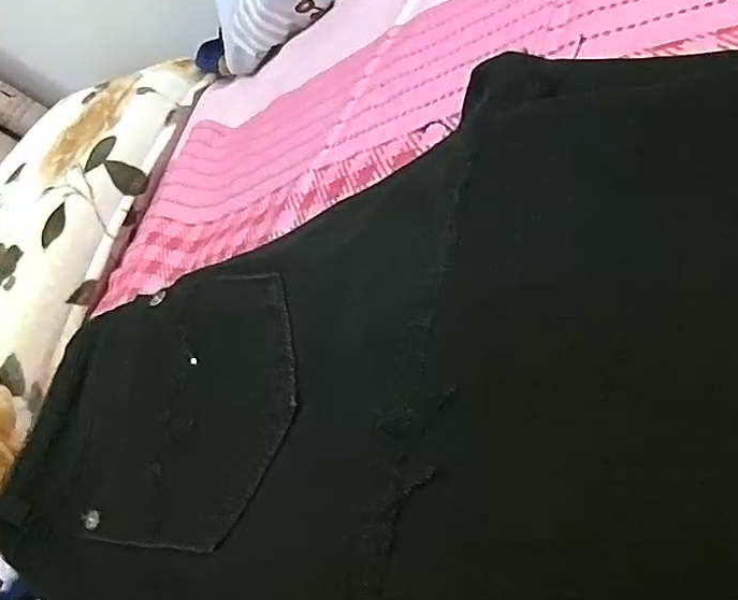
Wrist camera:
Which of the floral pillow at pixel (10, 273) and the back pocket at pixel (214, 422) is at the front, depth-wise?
the back pocket
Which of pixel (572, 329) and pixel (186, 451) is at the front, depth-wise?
pixel (572, 329)
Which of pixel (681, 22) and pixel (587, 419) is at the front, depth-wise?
pixel (587, 419)
